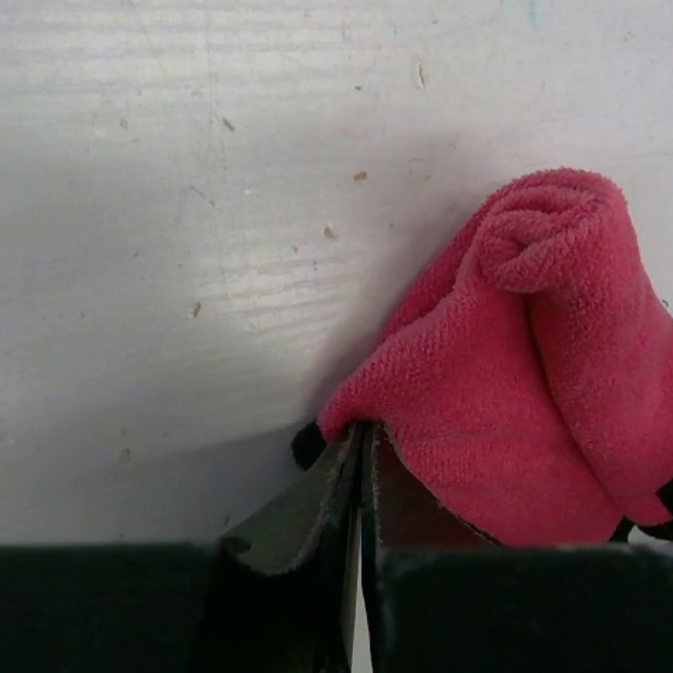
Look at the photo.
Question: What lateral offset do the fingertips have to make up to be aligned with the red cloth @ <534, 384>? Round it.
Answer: right by 0.05 m

